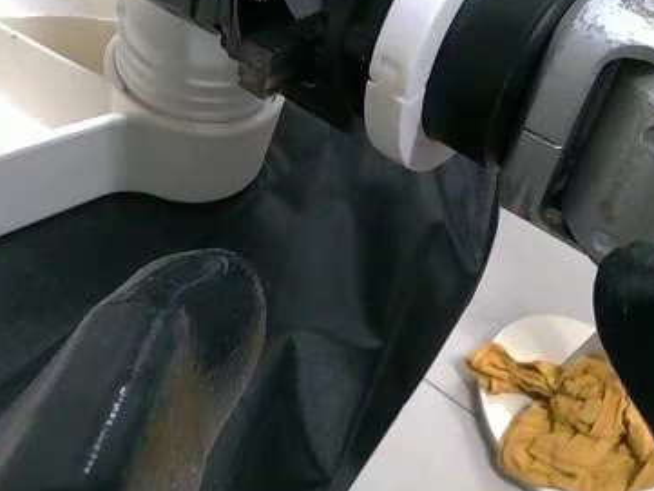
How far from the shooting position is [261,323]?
105mm

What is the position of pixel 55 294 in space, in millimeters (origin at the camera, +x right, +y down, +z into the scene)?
(-78, 14, 224)

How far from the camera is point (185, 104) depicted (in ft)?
0.749

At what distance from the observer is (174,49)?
213 mm

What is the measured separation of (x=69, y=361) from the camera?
70mm

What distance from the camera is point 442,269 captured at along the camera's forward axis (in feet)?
0.999

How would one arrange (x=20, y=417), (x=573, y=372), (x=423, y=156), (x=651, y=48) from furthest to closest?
(x=573, y=372), (x=423, y=156), (x=651, y=48), (x=20, y=417)

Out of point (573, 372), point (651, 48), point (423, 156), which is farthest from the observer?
point (573, 372)

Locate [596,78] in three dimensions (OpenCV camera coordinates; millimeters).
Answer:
(48, -29, 131)

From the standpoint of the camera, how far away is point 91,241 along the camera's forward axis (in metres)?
0.240

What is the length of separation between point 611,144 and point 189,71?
0.129 meters

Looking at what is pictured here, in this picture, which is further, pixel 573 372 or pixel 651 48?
pixel 573 372

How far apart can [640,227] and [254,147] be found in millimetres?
148

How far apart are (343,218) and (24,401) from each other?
0.728 ft

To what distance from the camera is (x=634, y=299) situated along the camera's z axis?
0.295 ft

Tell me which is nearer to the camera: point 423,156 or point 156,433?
point 156,433

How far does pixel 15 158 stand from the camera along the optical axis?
21.1cm

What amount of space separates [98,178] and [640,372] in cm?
19.3

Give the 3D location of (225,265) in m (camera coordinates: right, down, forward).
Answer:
(-0.012, 0.003, 0.095)

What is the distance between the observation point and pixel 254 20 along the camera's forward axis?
16.4 centimetres

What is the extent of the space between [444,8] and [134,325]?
0.091 m

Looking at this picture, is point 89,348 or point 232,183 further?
point 232,183

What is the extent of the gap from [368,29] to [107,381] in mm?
104
